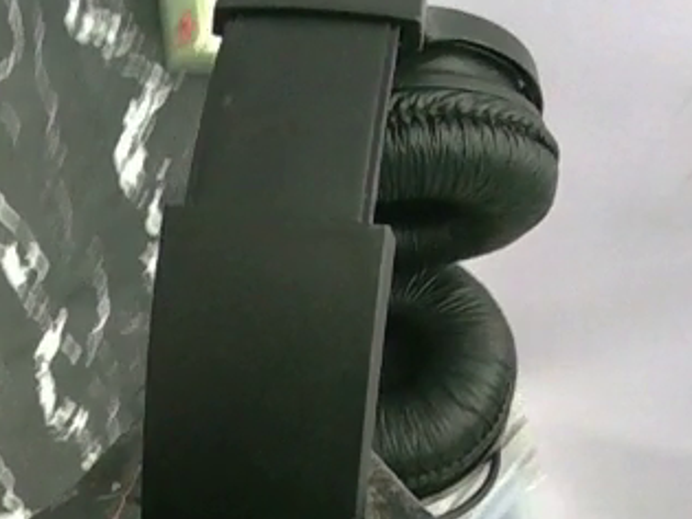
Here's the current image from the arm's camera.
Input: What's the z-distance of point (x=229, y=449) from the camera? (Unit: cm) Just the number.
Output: 10.8
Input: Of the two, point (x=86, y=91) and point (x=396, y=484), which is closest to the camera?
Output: point (x=396, y=484)
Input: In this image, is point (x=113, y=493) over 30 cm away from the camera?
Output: no
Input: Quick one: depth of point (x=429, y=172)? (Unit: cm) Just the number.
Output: 18.8
